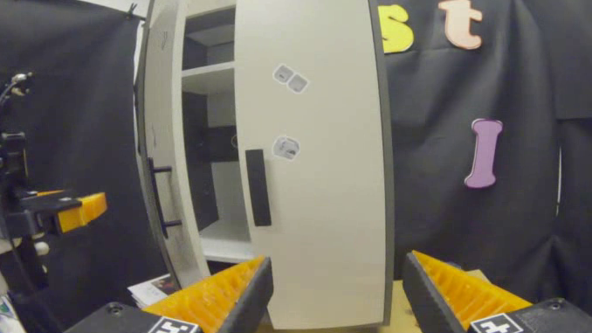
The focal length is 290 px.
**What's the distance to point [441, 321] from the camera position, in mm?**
81 mm.

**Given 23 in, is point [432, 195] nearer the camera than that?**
No.

